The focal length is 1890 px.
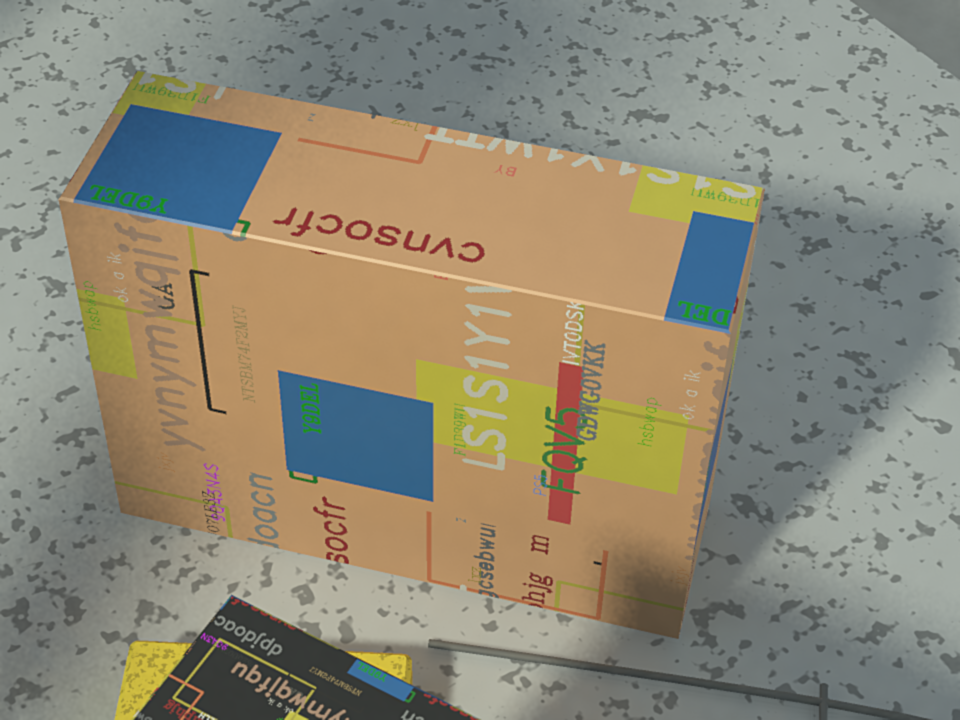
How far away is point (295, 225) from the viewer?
0.601 metres

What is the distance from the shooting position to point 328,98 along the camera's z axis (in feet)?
2.949

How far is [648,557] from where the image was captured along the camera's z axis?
66.4 centimetres

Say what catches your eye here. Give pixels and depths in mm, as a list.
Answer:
- box [411,344]: 615 mm

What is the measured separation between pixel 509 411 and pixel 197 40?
0.377m

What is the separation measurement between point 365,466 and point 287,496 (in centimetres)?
4.1

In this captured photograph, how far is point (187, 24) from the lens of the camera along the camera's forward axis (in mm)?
935

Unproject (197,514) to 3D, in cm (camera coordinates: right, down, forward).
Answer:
(-10.7, 5.9, 71.7)

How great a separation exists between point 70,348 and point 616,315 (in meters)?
0.297

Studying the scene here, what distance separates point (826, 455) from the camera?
29.78 inches

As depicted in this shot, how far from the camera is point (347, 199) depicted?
1.999 ft

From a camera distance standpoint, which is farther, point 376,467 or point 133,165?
point 376,467

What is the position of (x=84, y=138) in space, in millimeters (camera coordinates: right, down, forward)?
(-183, -103, 876)

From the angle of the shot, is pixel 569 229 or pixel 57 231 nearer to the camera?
pixel 569 229

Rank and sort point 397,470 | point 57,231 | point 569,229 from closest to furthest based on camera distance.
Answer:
point 569,229
point 397,470
point 57,231

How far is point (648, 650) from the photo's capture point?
2.272 ft

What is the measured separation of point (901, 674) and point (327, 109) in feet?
0.950

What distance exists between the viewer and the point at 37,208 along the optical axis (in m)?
0.844
